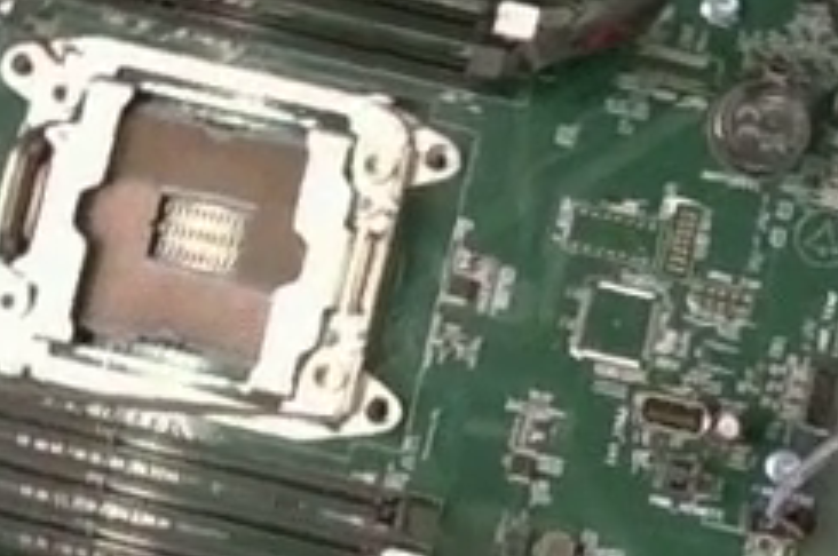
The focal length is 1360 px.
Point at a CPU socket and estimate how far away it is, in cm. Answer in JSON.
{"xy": [194, 224], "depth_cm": 29.3}
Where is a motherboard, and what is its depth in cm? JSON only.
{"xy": [118, 406], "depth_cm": 29.1}
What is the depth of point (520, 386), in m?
0.293
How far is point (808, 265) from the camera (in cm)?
29.5
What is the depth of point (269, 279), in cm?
29.1
